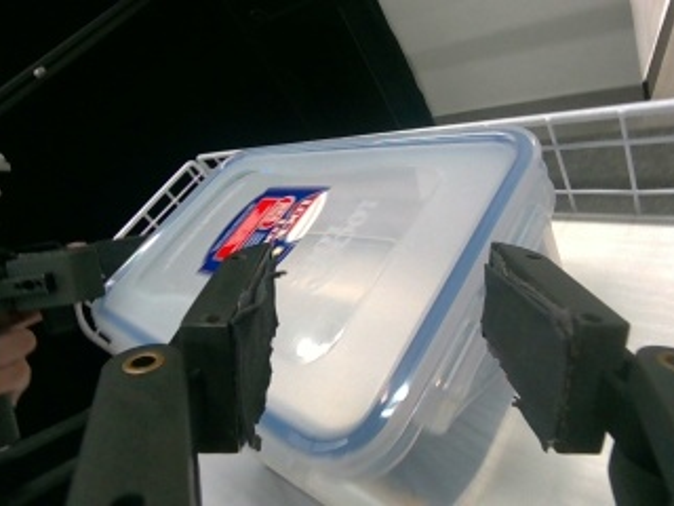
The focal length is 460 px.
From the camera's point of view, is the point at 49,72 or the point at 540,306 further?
the point at 49,72

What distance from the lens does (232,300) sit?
8.2cm

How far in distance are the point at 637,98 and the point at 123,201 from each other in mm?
1570

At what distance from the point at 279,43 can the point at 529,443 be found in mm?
1317

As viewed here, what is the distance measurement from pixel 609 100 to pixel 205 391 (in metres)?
1.78

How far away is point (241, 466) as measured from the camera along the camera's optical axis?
0.46 m

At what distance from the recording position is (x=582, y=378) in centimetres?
7.2

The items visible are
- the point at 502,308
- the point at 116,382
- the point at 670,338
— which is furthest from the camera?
the point at 670,338

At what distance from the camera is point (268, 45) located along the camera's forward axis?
1377 mm

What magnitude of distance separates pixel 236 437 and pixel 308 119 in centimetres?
151.3

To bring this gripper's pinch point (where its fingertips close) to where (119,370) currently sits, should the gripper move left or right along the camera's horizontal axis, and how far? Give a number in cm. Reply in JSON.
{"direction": "left", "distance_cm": 4.2}

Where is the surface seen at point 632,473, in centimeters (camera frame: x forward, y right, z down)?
(6.5, 4.3, 3.2)

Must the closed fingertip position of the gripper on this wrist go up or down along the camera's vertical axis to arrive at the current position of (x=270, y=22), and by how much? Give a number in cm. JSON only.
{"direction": "up", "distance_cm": 66.7}

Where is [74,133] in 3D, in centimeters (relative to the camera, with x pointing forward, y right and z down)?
(104.7, -59.9, -27.2)

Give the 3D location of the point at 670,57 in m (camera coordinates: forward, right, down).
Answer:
(1.482, 1.099, -0.642)

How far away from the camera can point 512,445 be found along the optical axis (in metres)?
0.33

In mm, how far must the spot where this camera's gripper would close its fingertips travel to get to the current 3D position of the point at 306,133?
1463

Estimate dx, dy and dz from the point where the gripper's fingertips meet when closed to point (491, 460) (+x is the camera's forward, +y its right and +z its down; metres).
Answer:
(0.216, 0.102, 0.144)

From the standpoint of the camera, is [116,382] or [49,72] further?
[49,72]

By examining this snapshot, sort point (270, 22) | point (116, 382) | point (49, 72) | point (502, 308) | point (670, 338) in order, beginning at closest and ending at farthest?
point (116, 382) < point (502, 308) < point (670, 338) < point (49, 72) < point (270, 22)

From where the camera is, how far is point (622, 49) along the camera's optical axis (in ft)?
4.47

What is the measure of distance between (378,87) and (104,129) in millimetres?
752

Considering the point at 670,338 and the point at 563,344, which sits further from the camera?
the point at 670,338

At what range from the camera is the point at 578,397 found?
0.239ft

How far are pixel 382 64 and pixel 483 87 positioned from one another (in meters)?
0.48

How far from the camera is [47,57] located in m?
0.99

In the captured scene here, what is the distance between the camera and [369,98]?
139.3 centimetres
